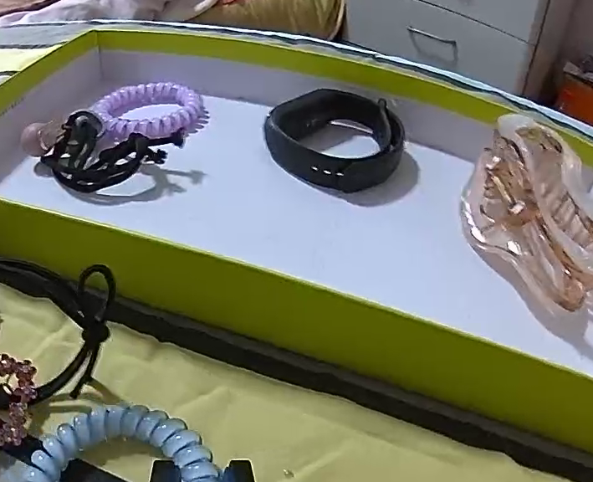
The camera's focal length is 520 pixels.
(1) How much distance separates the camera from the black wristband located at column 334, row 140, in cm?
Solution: 24.0
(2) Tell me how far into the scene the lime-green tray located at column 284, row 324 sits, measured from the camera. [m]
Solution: 0.139
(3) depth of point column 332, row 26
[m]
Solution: 1.005
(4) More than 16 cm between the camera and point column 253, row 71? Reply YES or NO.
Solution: YES
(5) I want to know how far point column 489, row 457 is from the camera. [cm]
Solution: 13.1
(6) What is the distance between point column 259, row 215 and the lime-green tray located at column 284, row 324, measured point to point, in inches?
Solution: 2.5
